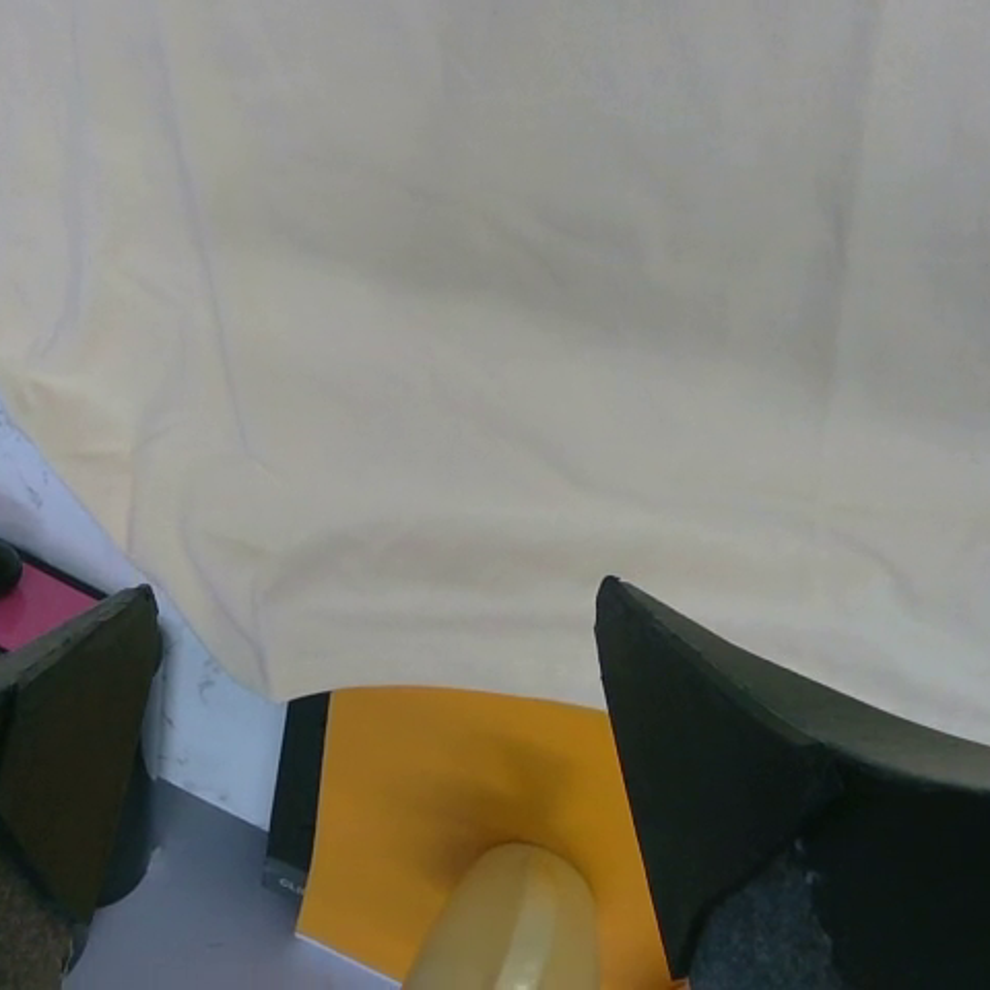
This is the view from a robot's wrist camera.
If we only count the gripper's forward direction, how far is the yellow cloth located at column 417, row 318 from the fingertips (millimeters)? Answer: 148 millimeters
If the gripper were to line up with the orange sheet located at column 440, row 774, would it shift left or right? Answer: right
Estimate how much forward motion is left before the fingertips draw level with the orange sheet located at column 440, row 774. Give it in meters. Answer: 0.060 meters
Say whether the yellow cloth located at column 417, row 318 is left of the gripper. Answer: no
